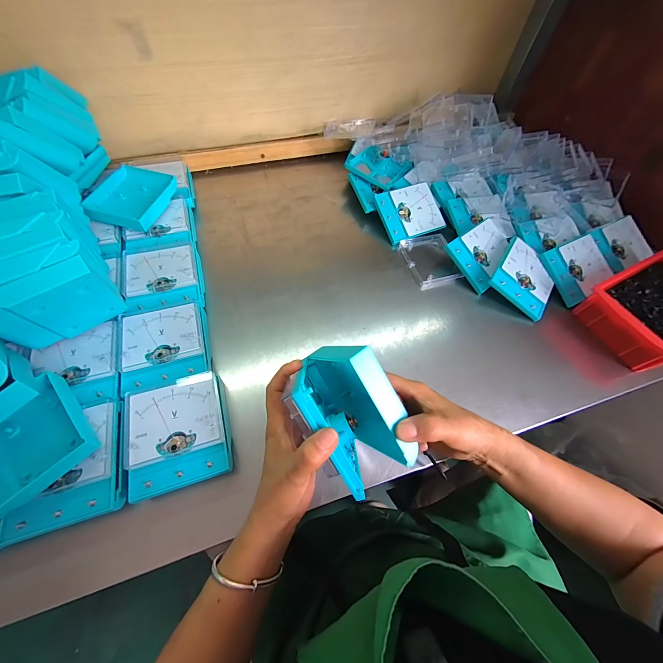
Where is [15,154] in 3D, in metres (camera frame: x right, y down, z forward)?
(-0.374, -0.210, 0.342)

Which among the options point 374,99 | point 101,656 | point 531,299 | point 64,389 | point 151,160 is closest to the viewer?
point 64,389

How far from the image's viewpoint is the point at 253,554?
25.1cm

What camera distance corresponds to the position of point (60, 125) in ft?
1.339

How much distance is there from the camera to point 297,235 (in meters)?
0.517

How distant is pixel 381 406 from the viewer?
0.248 meters

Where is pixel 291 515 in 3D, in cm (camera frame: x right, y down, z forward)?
(-3.5, 16.1, 25.7)

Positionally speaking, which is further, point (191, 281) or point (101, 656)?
point (101, 656)

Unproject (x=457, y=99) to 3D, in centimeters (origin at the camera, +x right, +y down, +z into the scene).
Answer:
(27.8, -51.1, 64.2)

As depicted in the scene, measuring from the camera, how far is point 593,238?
1.638 feet

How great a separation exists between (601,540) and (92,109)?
0.928 meters

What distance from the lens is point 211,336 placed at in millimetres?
415

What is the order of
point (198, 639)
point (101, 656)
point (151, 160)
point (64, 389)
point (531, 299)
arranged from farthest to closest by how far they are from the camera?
point (101, 656) → point (151, 160) → point (531, 299) → point (64, 389) → point (198, 639)

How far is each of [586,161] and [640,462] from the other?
29.00 inches

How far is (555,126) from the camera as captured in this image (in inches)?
25.06

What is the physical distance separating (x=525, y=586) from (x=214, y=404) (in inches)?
12.80

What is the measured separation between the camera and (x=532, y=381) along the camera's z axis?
435 mm

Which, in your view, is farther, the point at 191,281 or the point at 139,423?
the point at 191,281

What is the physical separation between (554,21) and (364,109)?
1.316ft

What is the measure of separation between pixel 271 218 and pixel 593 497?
1.887 feet

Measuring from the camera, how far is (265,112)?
562 millimetres

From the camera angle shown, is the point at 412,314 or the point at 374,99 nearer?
the point at 412,314

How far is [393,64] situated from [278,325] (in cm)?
57.0
